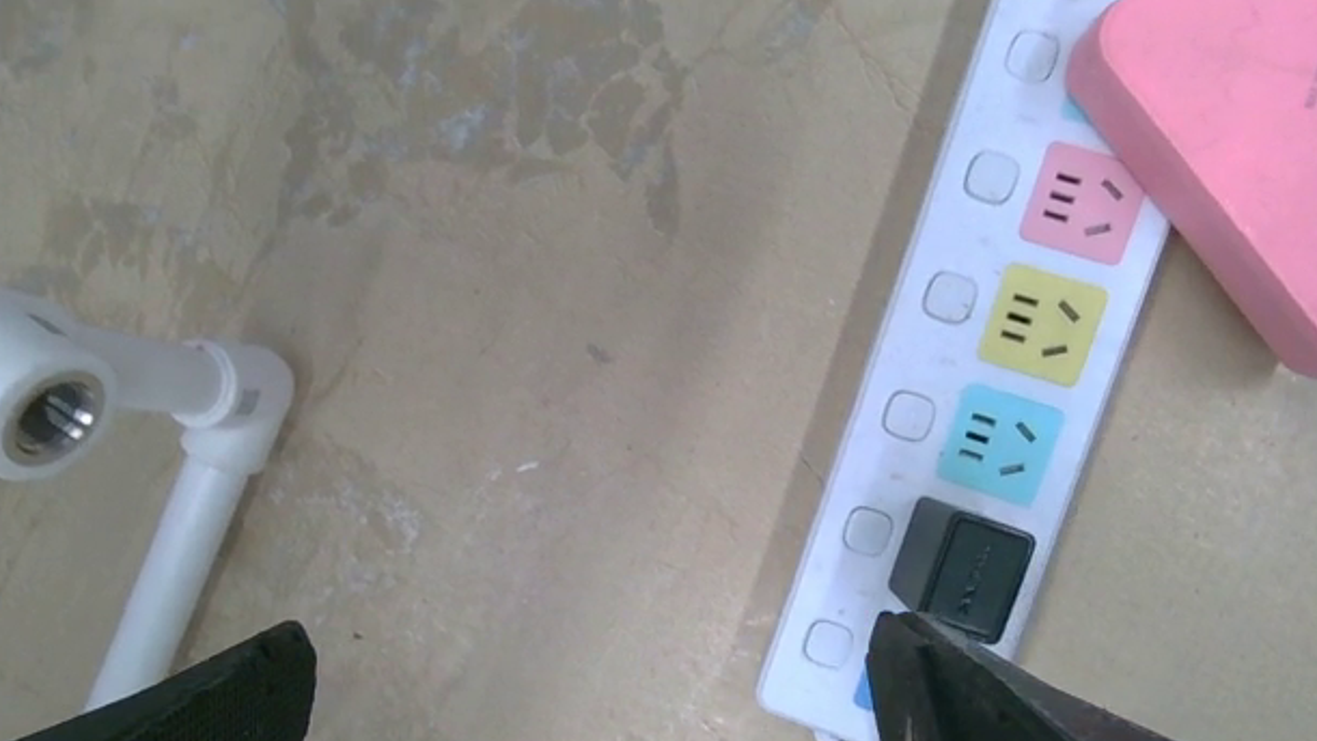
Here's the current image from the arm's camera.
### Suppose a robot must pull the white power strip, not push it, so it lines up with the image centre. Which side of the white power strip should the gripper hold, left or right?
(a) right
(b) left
(b)

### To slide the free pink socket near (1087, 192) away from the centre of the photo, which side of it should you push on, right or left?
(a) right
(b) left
(b)

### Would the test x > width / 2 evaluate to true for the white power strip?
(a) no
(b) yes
(b)

